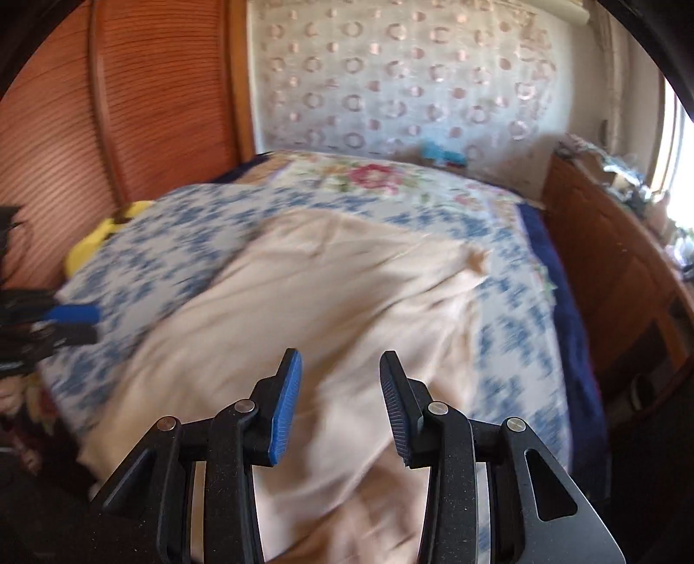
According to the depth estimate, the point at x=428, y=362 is 178 millimeters from the camera.
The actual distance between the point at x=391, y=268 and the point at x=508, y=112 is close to 1991 millimeters.
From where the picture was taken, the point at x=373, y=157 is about 1960 millimeters away.
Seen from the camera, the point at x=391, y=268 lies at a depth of 249 millimeters.
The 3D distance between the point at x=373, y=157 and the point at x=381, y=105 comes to 450 millimeters.
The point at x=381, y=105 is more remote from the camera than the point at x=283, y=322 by 1415 millimeters.
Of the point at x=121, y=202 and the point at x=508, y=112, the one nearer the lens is the point at x=121, y=202.
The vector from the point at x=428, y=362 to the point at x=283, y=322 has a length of 125 millimeters.
